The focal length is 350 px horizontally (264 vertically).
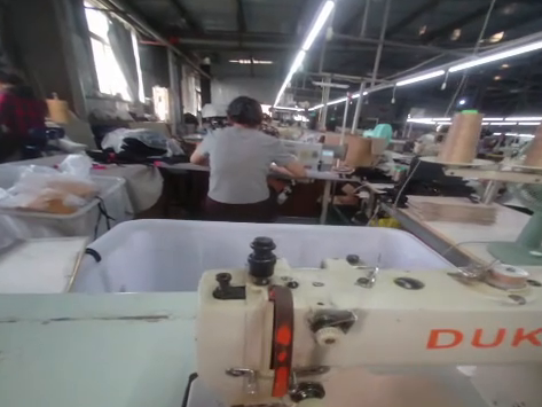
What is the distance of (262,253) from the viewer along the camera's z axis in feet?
0.788

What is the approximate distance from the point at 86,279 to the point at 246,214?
1.237 m

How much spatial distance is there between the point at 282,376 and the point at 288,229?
118.2 cm

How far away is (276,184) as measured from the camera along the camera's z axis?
236.5 cm

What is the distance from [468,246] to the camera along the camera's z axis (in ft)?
3.296

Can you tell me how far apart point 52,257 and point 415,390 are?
2.525 ft

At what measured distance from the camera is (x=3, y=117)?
3.695 metres

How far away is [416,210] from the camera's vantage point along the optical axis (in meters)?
1.375

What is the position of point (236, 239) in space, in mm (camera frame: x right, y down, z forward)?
(-116, 176, 1298)

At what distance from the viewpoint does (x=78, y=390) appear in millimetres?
353

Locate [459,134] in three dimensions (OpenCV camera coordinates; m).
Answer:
(0.316, -0.150, 0.592)

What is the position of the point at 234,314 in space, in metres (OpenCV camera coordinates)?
(-0.022, 0.090, 0.207)

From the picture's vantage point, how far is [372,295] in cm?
22.3

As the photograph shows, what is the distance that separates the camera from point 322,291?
22.4cm

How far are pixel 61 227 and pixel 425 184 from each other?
1439 mm

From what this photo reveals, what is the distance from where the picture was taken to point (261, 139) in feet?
6.247
